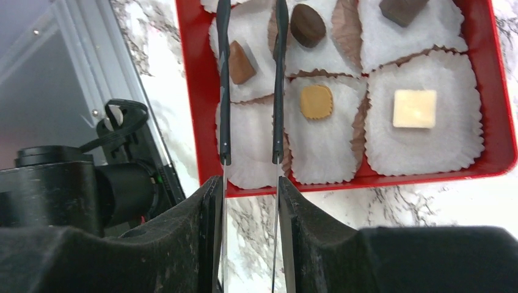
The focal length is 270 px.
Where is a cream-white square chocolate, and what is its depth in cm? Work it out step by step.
Position in the image: (415, 109)
Edge pixels: (414, 127), (415, 90)
Apparent span = sqrt((415 - 414)^2 + (127 - 90)^2) = 37 px
Actual span ≈ 2.7 cm
Depth = focal length * actual span / apparent span = 270 * 2.7 / 37 = 19.7 cm
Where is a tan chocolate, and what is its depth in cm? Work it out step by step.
Position in the image: (317, 101)
Edge pixels: (316, 85), (316, 119)
Apparent span = 119 - 85 = 34 px
Actual span ≈ 2.8 cm
Depth = focal length * actual span / apparent span = 270 * 2.8 / 34 = 22.2 cm
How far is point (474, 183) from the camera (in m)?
0.194
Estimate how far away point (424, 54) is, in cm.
18.5
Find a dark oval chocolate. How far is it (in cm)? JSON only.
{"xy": [307, 24], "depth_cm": 21.8}
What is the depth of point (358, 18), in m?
0.206
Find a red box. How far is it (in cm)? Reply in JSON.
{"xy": [494, 91], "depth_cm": 15.0}
